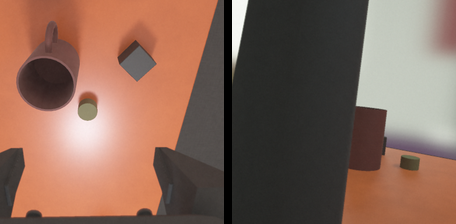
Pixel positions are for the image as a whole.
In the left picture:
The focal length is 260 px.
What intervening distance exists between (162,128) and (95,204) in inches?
9.51

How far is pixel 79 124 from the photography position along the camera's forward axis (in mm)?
514

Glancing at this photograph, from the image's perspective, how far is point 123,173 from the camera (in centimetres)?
57.5

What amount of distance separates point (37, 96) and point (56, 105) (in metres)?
0.036

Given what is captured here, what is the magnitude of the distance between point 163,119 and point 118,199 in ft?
0.732

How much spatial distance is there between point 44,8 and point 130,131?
0.902 feet

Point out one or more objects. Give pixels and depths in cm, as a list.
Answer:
- cube (136, 60): 41.8 cm
- cylinder (87, 109): 47.6 cm
- mug (49, 74): 46.0 cm

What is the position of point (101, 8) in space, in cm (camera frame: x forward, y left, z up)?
(41.9, 1.6, 16.4)

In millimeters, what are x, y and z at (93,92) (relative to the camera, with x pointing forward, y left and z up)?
(485, 35, 35)

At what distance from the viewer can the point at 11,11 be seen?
1.353 feet

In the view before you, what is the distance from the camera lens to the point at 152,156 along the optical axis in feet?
1.833

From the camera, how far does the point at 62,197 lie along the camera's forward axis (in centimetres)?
59.8

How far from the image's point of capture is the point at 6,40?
1.418ft

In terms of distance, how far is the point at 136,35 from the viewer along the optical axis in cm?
44.2

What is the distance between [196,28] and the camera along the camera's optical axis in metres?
0.443
